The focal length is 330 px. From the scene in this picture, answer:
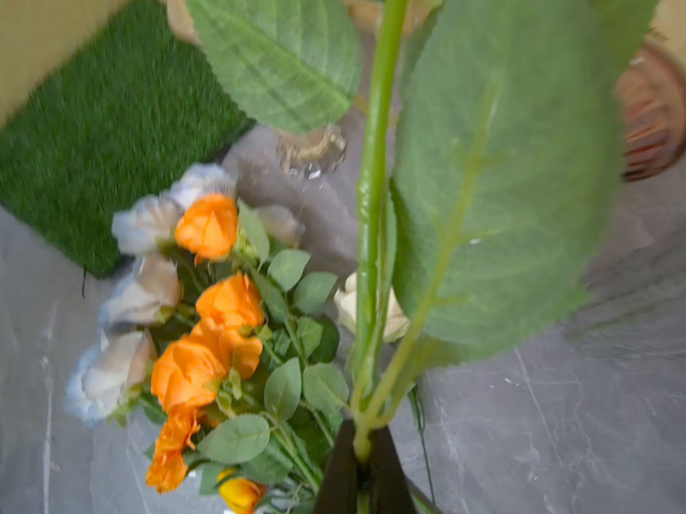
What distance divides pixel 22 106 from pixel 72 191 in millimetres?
195

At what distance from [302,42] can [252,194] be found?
1.195ft

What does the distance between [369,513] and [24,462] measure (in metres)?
0.461

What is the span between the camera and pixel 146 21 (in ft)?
1.756

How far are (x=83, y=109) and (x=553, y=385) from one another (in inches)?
27.23

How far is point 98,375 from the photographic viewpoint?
0.280 metres

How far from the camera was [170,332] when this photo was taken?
0.321 metres

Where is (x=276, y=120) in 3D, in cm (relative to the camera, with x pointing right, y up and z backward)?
(-1.7, 3.4, -8.7)

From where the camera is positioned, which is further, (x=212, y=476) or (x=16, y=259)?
(x=16, y=259)

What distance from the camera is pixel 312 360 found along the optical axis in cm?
33.4

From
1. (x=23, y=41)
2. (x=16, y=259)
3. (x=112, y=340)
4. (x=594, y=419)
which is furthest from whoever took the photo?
(x=23, y=41)

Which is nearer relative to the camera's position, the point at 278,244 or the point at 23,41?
the point at 278,244

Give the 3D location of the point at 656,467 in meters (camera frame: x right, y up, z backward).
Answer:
(0.288, -0.180, -0.290)

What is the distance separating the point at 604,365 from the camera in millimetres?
319

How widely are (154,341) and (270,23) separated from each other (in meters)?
0.311

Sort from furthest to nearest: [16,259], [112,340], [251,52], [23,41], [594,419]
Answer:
[23,41] → [16,259] → [594,419] → [112,340] → [251,52]

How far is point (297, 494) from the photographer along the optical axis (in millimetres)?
291

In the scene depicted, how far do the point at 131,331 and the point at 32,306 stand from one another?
210mm

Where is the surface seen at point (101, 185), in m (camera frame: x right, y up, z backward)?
(-0.315, 0.088, -0.444)

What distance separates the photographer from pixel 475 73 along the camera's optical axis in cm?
5.3

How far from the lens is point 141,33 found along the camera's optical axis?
528 mm

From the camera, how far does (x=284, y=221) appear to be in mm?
355

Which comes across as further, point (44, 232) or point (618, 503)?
point (44, 232)
